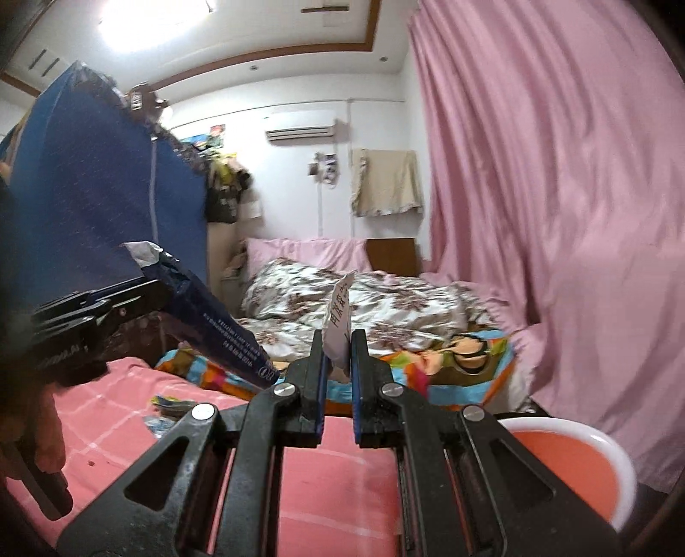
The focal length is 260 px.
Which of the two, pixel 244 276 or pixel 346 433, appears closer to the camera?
pixel 346 433

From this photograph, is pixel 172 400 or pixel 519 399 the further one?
pixel 519 399

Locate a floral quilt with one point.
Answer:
(364,309)

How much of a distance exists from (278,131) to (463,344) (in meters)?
2.81

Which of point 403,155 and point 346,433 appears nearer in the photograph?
point 346,433

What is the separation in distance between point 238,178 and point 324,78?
1.77 metres

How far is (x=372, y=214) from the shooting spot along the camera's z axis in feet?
8.76

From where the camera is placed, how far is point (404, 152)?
2626 millimetres

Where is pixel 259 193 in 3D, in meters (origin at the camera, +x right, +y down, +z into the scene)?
(-0.858, -0.879, 2.752)

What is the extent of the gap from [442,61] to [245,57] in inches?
99.03

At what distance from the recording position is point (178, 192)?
149.5 centimetres

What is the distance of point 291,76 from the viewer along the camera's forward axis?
108.34 inches

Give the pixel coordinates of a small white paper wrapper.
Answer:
(339,321)

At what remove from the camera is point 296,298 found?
1.31m

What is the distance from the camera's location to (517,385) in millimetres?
527

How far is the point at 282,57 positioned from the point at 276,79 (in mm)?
403

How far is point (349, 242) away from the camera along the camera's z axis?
266.8 cm

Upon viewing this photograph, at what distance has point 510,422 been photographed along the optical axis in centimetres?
27.5

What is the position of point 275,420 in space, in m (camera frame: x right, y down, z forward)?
(-0.018, 0.043, 0.067)
